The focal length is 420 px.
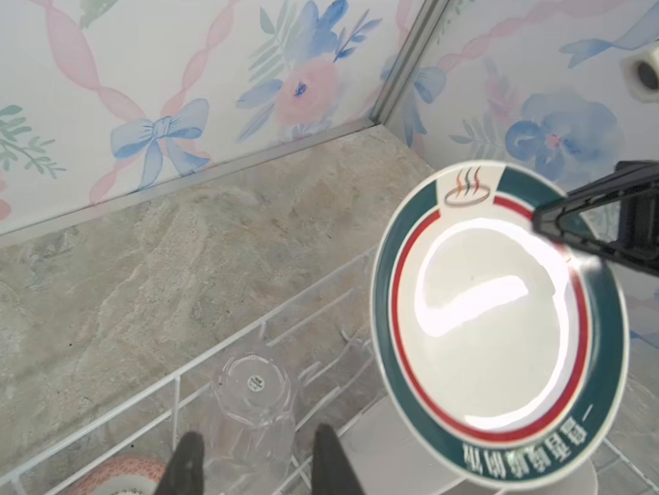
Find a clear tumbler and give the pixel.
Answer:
(254, 411)

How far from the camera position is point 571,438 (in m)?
0.290

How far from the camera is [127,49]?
407 millimetres

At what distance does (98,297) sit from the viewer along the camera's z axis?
42.6cm

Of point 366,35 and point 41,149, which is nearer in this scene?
point 41,149

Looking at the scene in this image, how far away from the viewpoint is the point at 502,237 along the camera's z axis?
313mm

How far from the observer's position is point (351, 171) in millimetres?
730

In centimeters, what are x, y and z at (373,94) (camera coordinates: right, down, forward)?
(8.1, -28.7, 85.5)

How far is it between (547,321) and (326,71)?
1.681 ft

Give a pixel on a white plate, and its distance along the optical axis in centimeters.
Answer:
[500, 333], 30.8 centimeters

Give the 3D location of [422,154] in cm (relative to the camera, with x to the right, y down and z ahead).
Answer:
(17.8, -17.9, 89.6)

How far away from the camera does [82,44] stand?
1.205 feet

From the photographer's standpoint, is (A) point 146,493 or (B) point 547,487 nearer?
(A) point 146,493

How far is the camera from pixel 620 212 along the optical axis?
12.42 inches

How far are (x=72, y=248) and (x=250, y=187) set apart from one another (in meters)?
0.259

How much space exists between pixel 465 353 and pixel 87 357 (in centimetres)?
33.4

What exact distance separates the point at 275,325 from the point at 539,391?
10.73 inches

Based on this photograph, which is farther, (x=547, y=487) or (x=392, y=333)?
(x=547, y=487)

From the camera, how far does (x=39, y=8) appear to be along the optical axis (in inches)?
12.56
